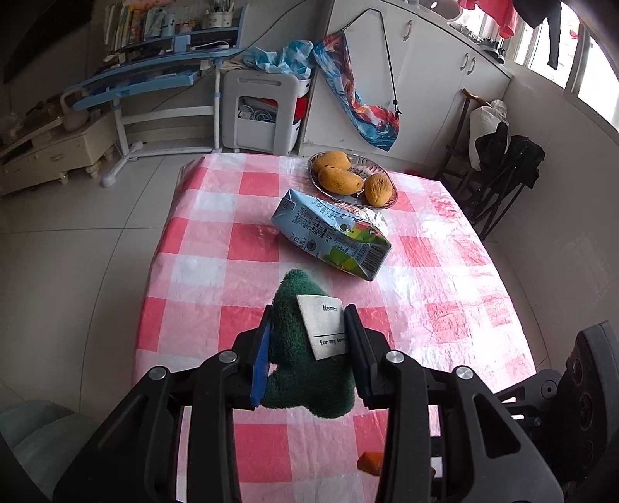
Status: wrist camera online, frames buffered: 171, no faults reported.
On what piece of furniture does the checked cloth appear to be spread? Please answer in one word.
Table
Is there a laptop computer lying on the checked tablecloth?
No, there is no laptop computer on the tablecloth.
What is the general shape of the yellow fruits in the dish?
The yellow fruits are roughly oval in shape.
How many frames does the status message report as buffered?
171 frames
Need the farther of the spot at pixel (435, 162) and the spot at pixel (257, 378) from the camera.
the spot at pixel (435, 162)
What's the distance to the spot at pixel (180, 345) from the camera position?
approximately 7.0 inches
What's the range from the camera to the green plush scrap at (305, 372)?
approximately 3.4 inches
